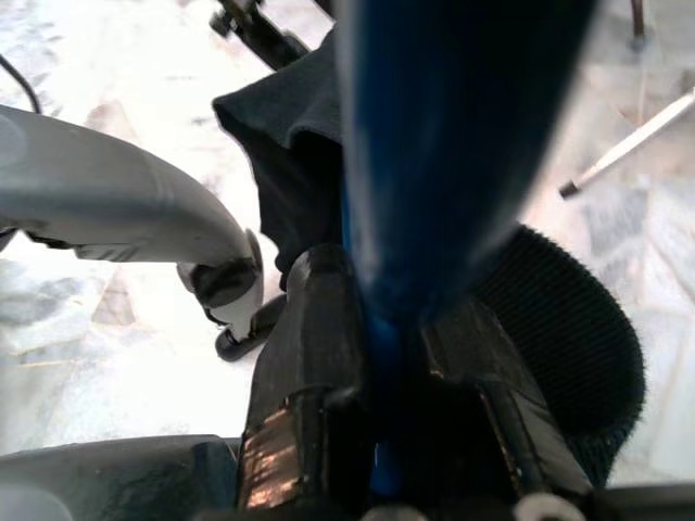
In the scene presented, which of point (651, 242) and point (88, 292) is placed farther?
point (88, 292)

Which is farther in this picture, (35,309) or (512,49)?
(35,309)

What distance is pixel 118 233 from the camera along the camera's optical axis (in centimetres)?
33.4

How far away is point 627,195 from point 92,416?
4.076 feet

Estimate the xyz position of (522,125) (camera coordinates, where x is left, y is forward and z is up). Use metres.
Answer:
(-0.030, 0.074, 0.022)

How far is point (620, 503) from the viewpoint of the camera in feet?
0.184

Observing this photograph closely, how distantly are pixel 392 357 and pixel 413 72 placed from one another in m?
0.045

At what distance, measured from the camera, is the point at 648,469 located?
0.732m

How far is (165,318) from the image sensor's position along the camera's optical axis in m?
1.030

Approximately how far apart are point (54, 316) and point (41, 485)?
1.066m

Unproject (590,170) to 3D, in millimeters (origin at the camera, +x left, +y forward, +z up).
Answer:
(-534, 954, 185)

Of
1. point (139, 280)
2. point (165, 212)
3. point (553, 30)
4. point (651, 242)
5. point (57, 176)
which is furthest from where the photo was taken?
point (139, 280)

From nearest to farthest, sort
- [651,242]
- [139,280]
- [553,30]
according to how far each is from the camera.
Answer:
[553,30] → [651,242] → [139,280]

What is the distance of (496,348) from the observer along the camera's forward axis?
72 mm

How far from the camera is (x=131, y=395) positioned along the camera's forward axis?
3.152ft

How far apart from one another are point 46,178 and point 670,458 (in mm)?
950

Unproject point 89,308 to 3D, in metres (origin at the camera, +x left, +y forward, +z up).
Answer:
(0.634, 1.081, -0.132)

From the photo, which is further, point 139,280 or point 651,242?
point 139,280

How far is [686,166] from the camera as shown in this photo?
924mm

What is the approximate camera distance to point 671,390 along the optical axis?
0.772 meters

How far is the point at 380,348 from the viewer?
72 millimetres

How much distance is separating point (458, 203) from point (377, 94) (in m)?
0.025
